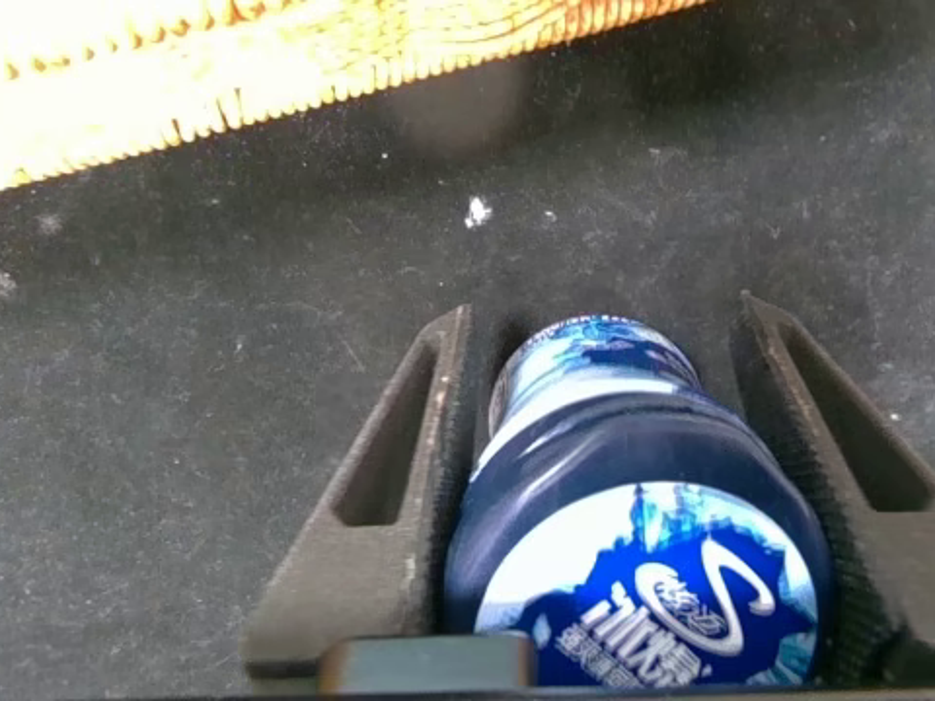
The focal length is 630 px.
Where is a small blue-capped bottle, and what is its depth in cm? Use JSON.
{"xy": [639, 552], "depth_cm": 6.5}
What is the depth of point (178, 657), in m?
0.154
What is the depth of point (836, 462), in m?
0.081
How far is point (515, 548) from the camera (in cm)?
6.5
